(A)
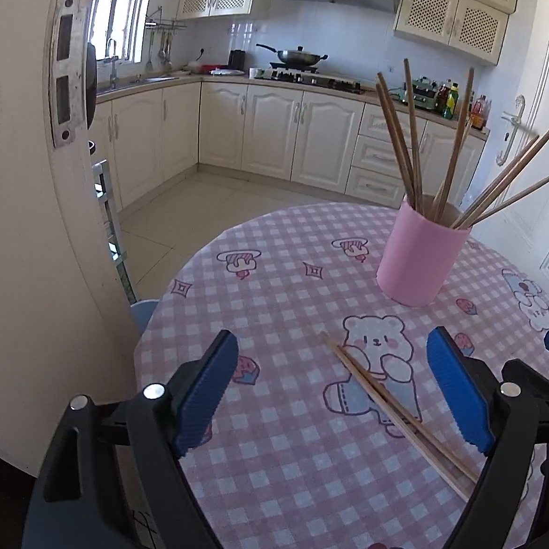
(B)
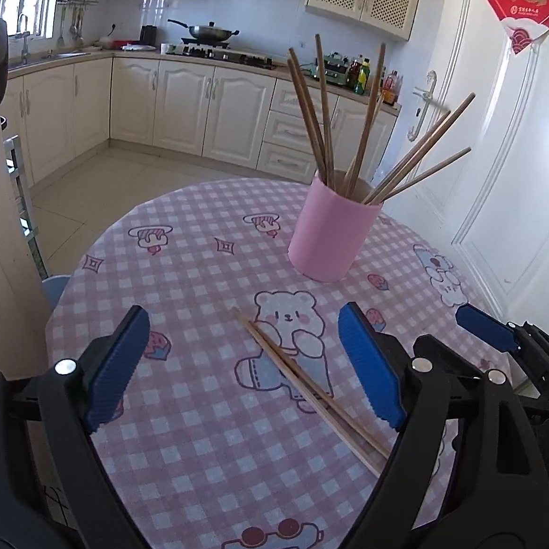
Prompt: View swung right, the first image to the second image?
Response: Yes.

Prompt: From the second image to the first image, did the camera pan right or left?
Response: Left.

